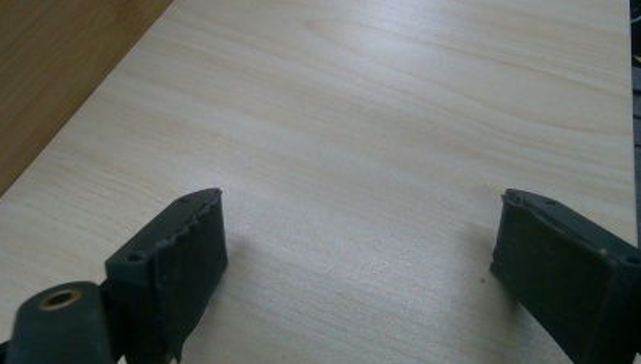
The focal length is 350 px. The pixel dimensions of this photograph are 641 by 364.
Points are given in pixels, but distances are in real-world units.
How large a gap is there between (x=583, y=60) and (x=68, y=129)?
19.7 centimetres

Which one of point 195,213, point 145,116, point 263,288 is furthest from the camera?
point 145,116

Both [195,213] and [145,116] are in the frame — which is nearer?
[195,213]

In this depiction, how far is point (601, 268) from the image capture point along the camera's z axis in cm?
5.8

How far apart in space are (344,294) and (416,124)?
65 mm

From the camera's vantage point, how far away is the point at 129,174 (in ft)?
0.384

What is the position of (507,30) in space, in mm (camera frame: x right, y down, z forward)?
(79, -64, 147)

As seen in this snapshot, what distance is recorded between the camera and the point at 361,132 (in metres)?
0.124

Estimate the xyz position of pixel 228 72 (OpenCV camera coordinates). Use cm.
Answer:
(-3.6, -4.2, 13.7)

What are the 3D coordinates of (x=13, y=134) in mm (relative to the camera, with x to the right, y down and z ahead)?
(-95, -15, 111)

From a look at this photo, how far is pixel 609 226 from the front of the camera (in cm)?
10.8

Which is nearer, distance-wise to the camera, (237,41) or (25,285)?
(25,285)

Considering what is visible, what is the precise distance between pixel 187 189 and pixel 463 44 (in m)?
0.121

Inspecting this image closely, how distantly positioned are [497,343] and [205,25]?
156 mm

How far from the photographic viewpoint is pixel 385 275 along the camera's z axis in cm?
10.2

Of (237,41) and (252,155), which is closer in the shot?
(252,155)

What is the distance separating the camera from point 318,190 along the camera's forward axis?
0.114 m

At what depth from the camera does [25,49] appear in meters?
0.107

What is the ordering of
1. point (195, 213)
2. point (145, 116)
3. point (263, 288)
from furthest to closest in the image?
point (145, 116) → point (263, 288) → point (195, 213)

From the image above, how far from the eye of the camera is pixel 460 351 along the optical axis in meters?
0.093

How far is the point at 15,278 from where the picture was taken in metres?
0.102

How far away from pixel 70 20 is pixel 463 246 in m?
0.145

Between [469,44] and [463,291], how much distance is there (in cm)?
10.0
